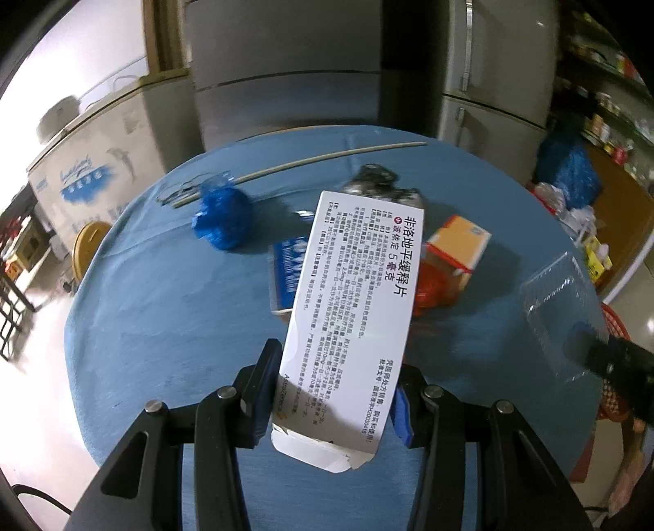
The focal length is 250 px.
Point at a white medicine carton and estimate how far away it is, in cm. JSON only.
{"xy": [352, 323], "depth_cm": 8.9}
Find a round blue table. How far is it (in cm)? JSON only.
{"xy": [155, 327], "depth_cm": 20.9}
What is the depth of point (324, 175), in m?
0.389
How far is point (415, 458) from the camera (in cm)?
13.6
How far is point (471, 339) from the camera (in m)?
0.194
